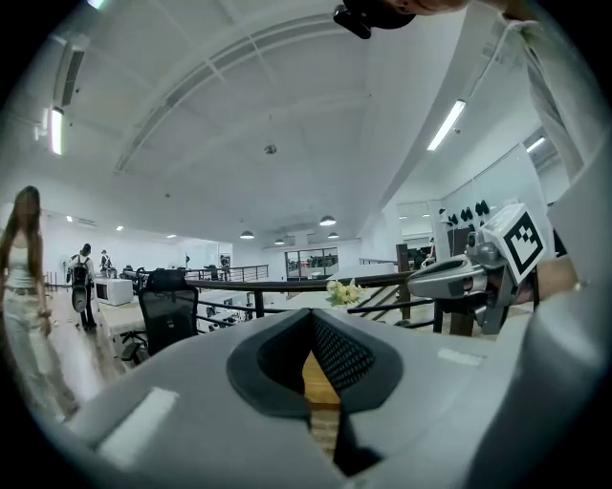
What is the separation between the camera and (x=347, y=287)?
694 mm

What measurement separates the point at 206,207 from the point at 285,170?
2.81m

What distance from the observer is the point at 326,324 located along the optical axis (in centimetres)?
8.4

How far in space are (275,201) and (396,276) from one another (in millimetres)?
4450

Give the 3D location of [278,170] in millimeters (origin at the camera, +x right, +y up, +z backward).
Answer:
(-728, 1747, -3284)

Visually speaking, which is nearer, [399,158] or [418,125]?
[418,125]

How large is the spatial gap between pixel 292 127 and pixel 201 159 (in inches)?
81.98

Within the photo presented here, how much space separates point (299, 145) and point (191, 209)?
139.26 inches

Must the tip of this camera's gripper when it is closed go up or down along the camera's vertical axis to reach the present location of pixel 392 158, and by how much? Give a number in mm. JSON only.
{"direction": "up", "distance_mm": 1176}

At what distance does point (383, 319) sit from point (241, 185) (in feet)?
14.68

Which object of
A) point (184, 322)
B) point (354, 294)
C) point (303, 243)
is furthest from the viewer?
point (303, 243)

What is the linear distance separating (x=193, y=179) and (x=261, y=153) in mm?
1997

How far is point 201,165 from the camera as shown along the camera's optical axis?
265.1 cm

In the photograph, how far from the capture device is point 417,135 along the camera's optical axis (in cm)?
93.3

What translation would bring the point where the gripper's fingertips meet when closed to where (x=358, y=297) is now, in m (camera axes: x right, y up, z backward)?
(0.235, -0.222, -0.552)

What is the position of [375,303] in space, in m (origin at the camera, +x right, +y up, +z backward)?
(1.103, -1.022, -2.157)

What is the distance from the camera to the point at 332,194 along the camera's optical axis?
446.7 centimetres

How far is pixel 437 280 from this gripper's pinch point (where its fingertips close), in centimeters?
15.7

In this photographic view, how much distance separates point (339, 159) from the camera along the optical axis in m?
3.04

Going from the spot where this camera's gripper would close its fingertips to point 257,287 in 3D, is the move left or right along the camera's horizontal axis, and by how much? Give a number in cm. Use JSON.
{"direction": "left", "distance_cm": 40.2}

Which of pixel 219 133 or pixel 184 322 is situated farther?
pixel 219 133

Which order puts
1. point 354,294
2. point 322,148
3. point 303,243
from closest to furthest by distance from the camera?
point 354,294 < point 322,148 < point 303,243

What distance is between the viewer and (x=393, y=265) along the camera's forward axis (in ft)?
7.43

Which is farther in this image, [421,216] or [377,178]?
[421,216]

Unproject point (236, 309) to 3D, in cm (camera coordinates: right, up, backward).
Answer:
(-62.6, -59.7, -111.5)

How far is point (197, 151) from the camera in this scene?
88.58 inches

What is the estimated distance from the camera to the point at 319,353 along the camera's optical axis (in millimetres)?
91
